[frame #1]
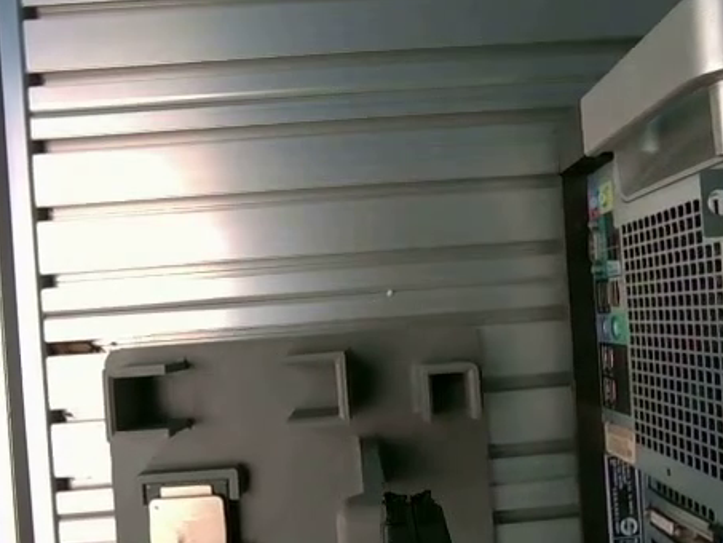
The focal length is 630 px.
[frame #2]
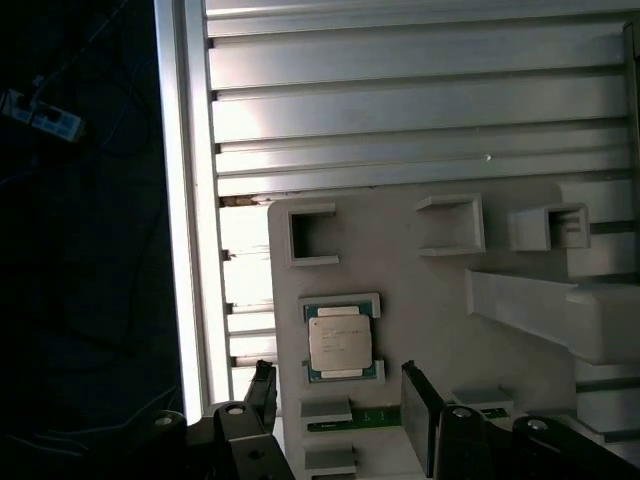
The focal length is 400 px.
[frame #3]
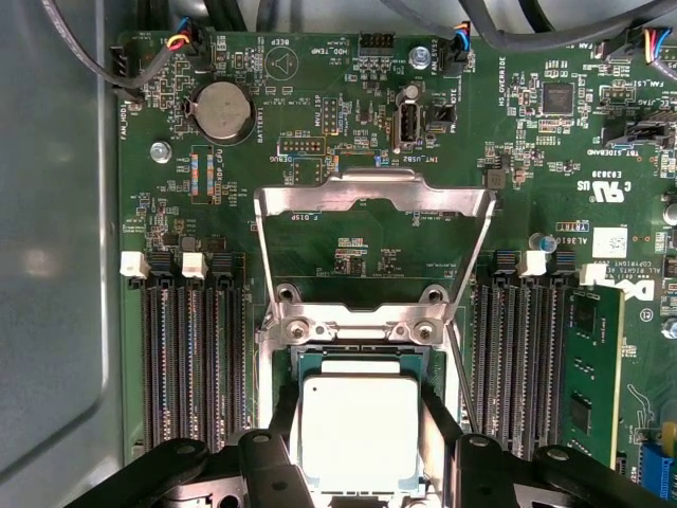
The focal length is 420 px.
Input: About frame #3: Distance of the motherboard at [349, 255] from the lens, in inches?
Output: Approximately 6.3 inches.
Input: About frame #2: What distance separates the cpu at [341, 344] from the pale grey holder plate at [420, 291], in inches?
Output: Best guess: 2.7 inches.
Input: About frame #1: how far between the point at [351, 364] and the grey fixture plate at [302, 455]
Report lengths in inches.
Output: I get 2.4 inches.
